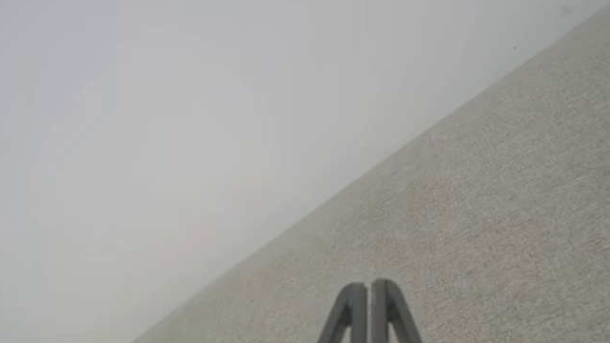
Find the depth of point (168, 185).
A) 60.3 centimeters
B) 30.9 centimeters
A)
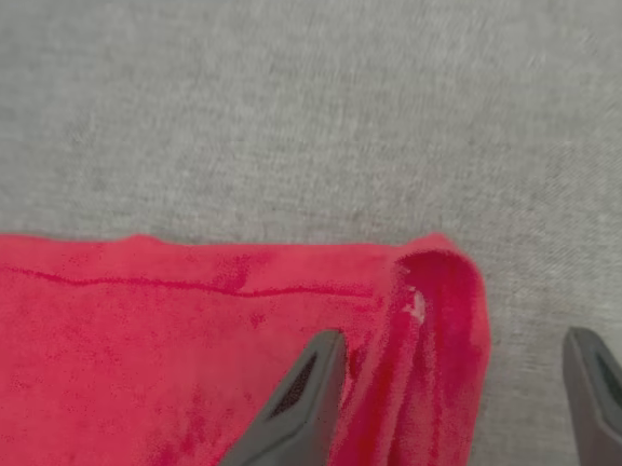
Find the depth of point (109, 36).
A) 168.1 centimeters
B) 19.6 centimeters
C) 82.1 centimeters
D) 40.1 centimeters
B)
